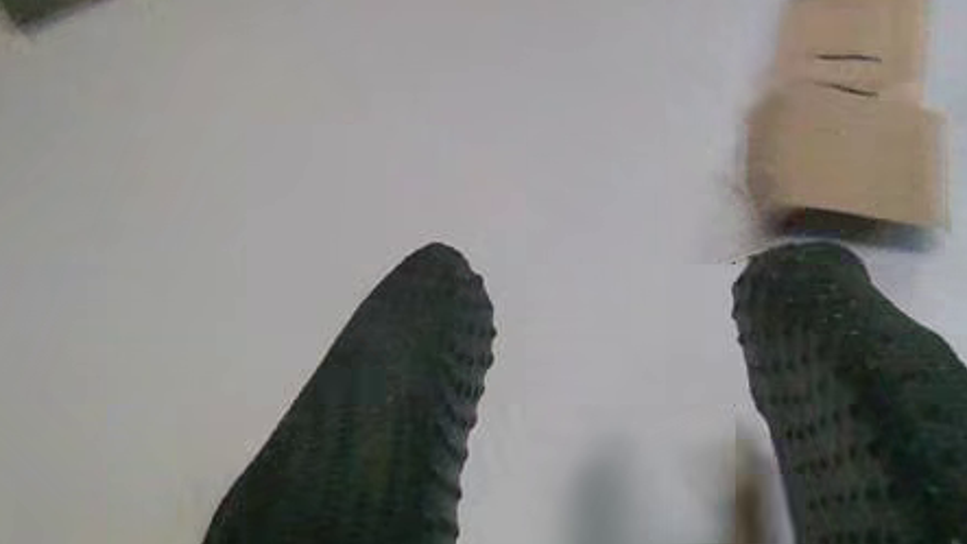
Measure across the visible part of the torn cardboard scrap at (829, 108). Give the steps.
Actual size ≈ 5.7 cm
Edges: (756, 108), (924, 108)
Size in the image = 924 − 756 = 168 px
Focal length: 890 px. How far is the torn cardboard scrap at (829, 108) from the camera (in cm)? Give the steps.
Distance = focal length × actual size ÷ size in the image = 890 × 5.7 ÷ 168 = 30.2 cm
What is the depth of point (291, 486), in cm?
6.3
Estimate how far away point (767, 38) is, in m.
0.357
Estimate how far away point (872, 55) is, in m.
0.336
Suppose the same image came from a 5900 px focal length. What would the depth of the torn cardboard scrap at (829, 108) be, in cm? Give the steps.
Distance = focal length × actual size ÷ size in the image = 5900 × 5.7 ÷ 168 = 200.2 cm
